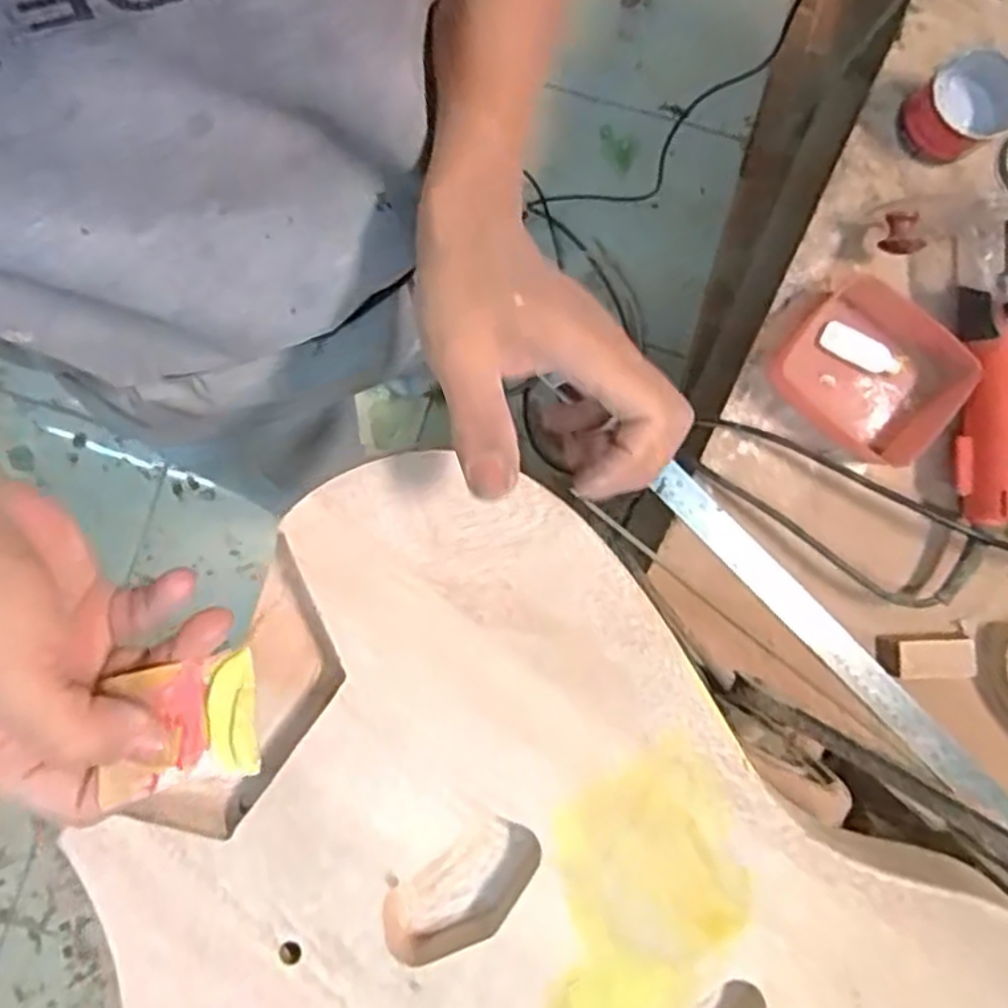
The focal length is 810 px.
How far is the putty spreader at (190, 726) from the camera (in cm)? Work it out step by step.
Endpoints: (248, 647), (103, 812)
True size ≈ 8.1 cm
Apparent size = √((248 - 103)² + (812 - 647)²) = 220 px
Distance = focal length × true size / apparent size = 810 × 8.1 / 220 = 29.8 cm
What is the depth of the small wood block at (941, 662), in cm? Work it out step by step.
Endpoints: (898, 658), (977, 657)
True size ≈ 6.3 cm
Apparent size = √((977 - 898)² + (658 - 657)²) = 79 px
Distance = focal length × true size / apparent size = 810 × 6.3 / 79 = 64.6 cm
